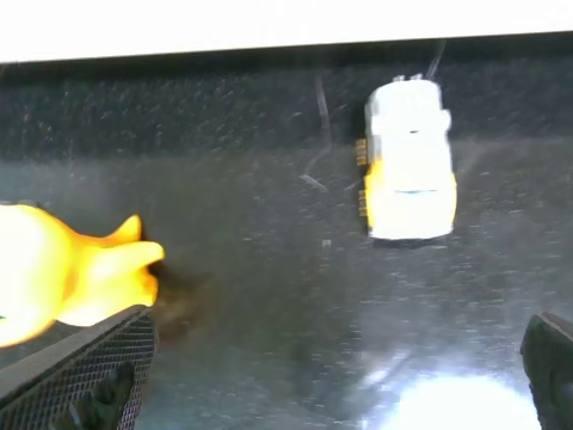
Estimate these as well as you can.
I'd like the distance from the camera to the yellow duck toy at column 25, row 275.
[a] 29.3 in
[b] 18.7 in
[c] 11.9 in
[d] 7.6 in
d
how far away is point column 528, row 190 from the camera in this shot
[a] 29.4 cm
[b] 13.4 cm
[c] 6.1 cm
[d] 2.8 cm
a
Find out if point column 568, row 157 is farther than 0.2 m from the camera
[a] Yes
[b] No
a
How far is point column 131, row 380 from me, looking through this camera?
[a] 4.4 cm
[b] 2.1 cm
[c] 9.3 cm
c
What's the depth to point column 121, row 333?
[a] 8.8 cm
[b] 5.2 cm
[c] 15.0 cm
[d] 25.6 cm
a
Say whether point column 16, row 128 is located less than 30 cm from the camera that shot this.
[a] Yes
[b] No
b
